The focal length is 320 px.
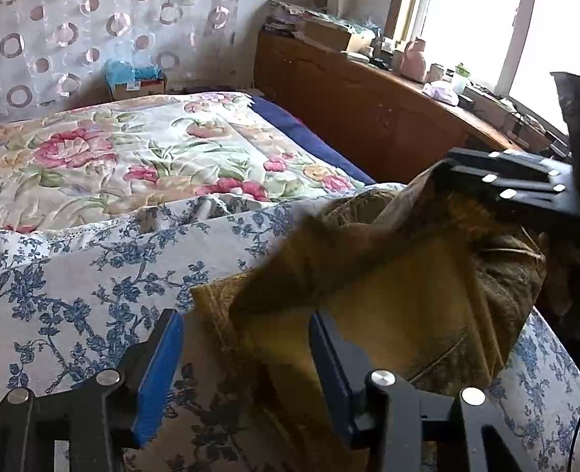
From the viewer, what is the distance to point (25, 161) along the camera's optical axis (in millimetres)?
627

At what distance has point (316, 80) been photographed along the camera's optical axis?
156.5 centimetres

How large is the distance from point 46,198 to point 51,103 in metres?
1.149

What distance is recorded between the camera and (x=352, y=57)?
1.416 metres

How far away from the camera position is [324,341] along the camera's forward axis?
0.315 feet

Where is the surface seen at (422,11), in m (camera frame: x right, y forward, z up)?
(0.819, 1.393, 1.281)

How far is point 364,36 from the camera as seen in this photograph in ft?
4.694

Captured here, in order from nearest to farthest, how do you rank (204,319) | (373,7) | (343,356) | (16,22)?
(343,356)
(204,319)
(16,22)
(373,7)

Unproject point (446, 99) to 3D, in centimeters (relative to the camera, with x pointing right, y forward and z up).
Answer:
(70.6, 119.1, 59.1)

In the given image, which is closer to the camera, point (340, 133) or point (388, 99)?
point (388, 99)

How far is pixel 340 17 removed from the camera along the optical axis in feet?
5.322

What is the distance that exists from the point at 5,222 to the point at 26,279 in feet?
1.641

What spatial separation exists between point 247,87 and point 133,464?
7.039 feet

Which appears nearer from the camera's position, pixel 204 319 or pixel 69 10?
pixel 204 319

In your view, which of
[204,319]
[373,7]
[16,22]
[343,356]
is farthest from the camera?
[373,7]

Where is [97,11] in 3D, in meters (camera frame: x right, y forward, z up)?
(-0.913, 1.085, 1.157)

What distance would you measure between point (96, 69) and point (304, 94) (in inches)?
45.49

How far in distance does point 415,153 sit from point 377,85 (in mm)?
354

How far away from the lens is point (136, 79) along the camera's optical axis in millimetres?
1362

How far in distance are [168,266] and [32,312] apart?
0.341 ft

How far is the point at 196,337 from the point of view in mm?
180

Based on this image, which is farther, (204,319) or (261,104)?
(261,104)

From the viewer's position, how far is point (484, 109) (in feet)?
4.095
